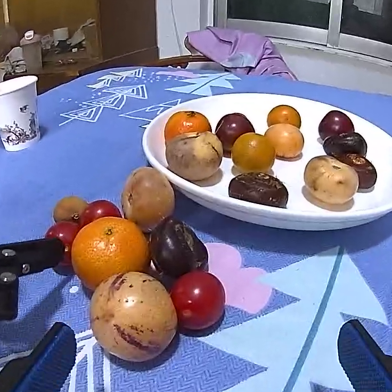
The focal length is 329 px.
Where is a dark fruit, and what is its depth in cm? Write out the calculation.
Position in the image: (178, 246)
Endpoints: (150, 255), (200, 240)
Apparent size = sqrt((200 - 150)^2 + (255 - 240)^2) = 52 px
Physical size ≈ 3.0 cm
Distance = focal length * physical size / apparent size = 329 * 3.0 / 52 = 19.0 cm
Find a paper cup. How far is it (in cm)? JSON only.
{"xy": [14, 112], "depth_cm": 32.8}
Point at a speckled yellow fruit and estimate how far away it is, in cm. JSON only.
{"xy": [134, 315], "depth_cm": 14.1}
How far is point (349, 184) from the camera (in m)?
0.23
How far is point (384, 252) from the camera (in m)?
0.22
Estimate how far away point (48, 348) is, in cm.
9.0
